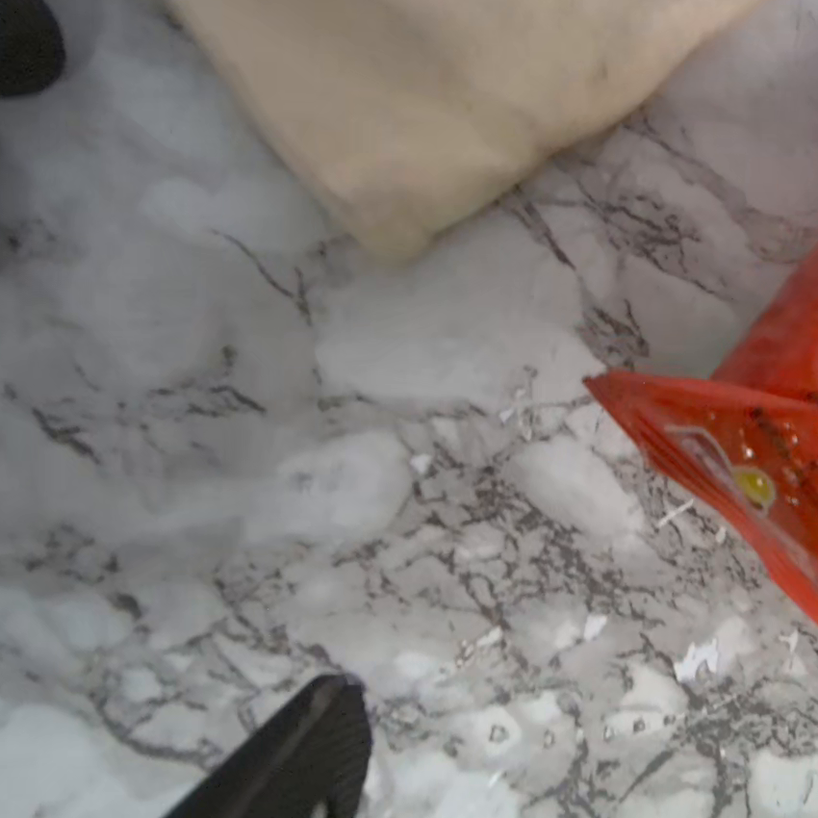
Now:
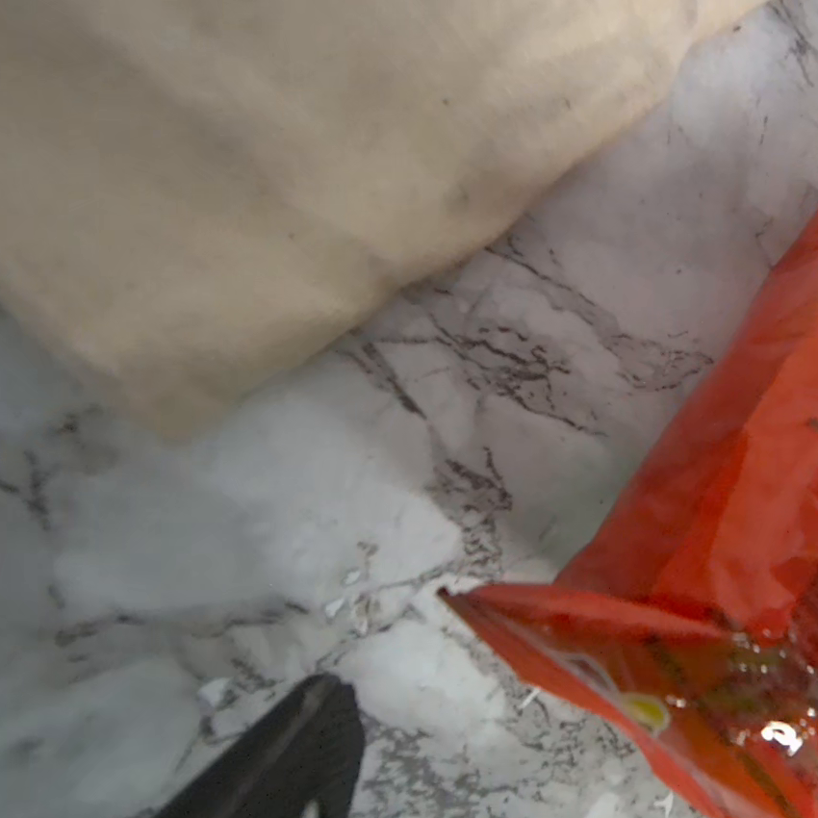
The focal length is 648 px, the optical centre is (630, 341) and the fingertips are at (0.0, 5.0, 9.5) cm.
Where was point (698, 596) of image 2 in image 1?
[801, 385]
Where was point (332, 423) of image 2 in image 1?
[501, 267]
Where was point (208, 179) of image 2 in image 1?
[407, 61]
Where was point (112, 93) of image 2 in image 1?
out of view
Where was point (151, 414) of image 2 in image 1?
[375, 234]
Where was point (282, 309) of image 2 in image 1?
[462, 162]
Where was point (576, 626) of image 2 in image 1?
[691, 400]
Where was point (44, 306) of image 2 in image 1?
[305, 152]
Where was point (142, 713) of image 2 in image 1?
[374, 469]
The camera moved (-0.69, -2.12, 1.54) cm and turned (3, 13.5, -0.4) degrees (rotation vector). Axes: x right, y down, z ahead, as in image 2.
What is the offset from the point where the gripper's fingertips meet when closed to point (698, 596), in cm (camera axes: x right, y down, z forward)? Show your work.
In image 1: (801, 385)
Lens distortion: small
Without the rotation = (801, 385) rotated by (-3, -13.5, 0.4) degrees = (644, 418)
Parallax in y = 418 − 596 = -178 px
Pixels from centre = 418 − 341 = 77 px
Depth = (focal length × move down − pixels from centre × move ahead) / parallax = (648 × (-2.12) − 77 × 1.54) / (-178) = (-1373.76 − 118.58) / (-178) = -1492.34 / (-178) = 8.4 cm
Right of the camera ≈ 0.9 cm
Down from the camera ≈ 3.1 cm
Offset = (right, down, depth) − fingertips = (0.9, 3.1, 8.4) − (0.0, 5.0, 9.5) = (0.9, -1.9, -1.1) cm
Between the fingers? no
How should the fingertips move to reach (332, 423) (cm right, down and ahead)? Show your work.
In image 1: (501, 267)
Lens distortion: small, but non-square pixels can throw off triangulation
Depth ≈ 11.1 cm
Right of the camera = (x − centre x) × depth / focal length = (332 − 630) × 11.1 / 648 = -5.1 cm
Down from the camera = (y − centre y) × depth / focal length = (423 − 341) × 11.1 / 648 = 1.4 cm
Offset = (right, down, depth) − fingertips = (-5.1, 1.4, 11.1) − (0.0, 5.0, 9.5) = (-5.1, -3.6, 1.6) cm
Between the fingers? no
